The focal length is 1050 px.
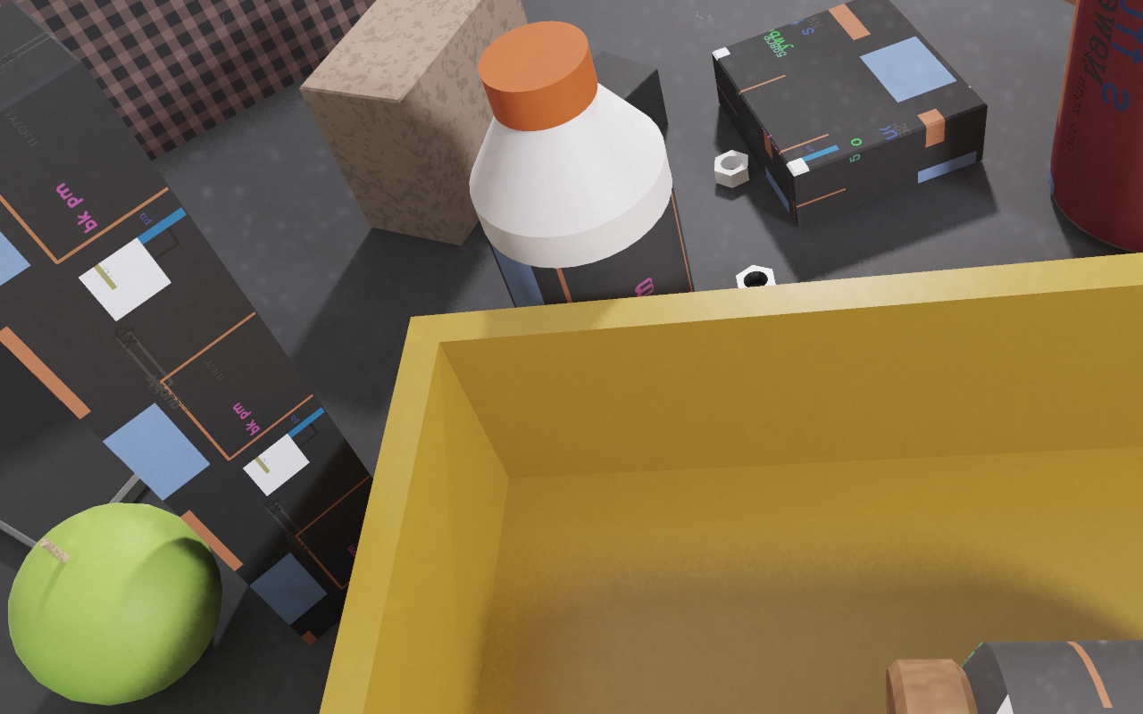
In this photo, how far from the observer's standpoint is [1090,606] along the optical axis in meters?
0.279

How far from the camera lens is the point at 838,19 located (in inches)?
16.51

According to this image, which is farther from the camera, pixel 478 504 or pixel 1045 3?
pixel 1045 3

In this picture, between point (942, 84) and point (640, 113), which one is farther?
point (942, 84)

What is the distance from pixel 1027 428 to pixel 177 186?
38.6cm

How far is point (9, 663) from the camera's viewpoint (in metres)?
0.350

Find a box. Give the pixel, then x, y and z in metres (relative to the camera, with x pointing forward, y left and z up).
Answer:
[411, 110], at (0.378, 0.057, 0.088)

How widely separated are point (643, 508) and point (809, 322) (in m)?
0.088

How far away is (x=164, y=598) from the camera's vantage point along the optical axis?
301 mm

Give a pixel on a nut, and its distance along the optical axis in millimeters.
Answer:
(729, 163), 417 millimeters

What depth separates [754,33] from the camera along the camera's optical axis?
18.51 inches

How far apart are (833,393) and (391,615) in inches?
5.33

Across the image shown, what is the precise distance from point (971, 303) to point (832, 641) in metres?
0.099

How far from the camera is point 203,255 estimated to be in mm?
233

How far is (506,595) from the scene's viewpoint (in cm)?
32.1

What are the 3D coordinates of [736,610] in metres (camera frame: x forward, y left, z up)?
(0.301, -0.047, -0.072)

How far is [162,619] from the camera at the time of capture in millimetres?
300

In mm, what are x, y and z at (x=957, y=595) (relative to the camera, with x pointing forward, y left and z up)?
(289, -106, -66)

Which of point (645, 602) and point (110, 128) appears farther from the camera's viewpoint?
point (645, 602)
